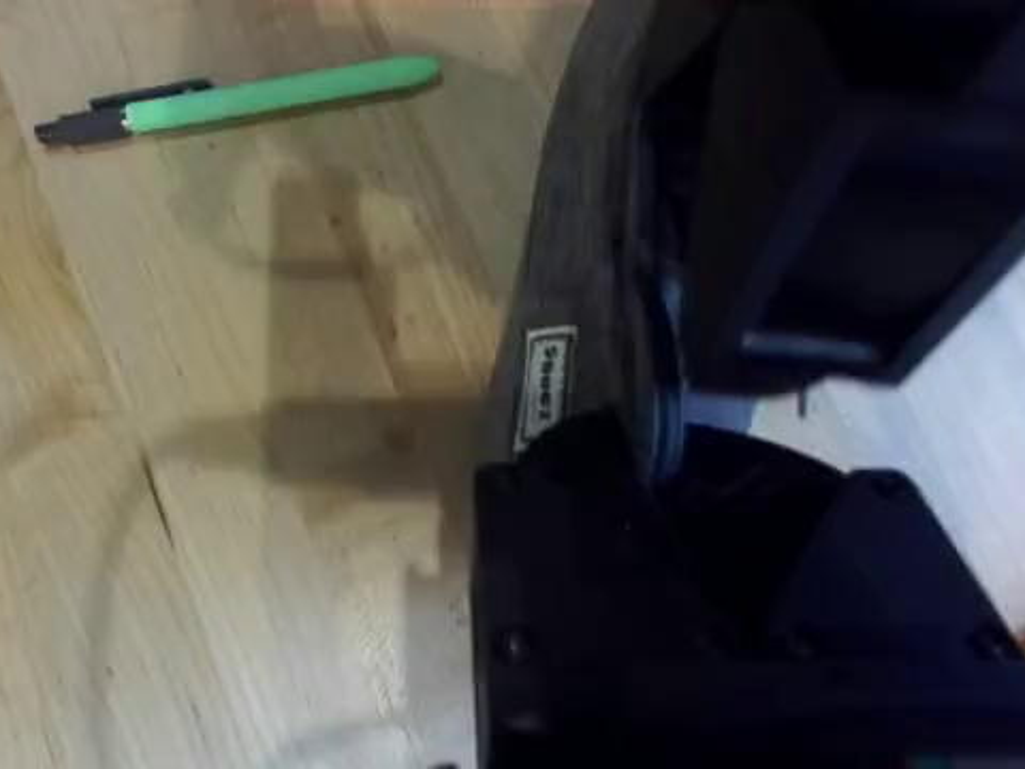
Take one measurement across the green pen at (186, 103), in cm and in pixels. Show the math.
True size: about 14.8 cm
Edge pixels: (35, 130), (437, 61)
Size in pixels = sqrt((437 - 35)^2 + (130 - 61)^2) = 408 px
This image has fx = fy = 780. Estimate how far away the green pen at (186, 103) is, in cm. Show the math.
Distance from the camera = focal length * true size / size in pixels = 780 * 14.8 / 408 = 28.3 cm
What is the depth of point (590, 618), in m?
0.128
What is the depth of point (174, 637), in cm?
26.4
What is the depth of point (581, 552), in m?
0.143
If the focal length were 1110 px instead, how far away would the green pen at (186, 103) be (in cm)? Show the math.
Distance from the camera = focal length * true size / size in pixels = 1110 * 14.8 / 408 = 40.3 cm
